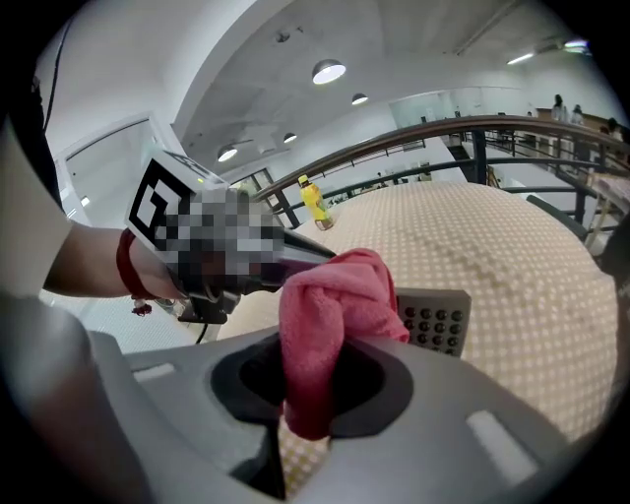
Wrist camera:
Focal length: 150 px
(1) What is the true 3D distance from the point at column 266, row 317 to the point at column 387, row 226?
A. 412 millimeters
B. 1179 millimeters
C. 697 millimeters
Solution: A.
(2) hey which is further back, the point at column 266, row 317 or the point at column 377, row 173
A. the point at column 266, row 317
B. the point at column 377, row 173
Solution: B.
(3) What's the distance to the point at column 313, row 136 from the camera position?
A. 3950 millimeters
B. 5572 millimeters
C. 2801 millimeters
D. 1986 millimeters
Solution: B.
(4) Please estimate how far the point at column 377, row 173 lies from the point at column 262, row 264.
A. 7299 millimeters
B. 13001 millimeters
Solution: A.
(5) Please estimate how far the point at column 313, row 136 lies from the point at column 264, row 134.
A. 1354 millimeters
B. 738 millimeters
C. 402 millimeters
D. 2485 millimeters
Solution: D.
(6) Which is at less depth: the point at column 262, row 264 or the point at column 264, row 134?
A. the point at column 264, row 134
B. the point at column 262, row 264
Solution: B.
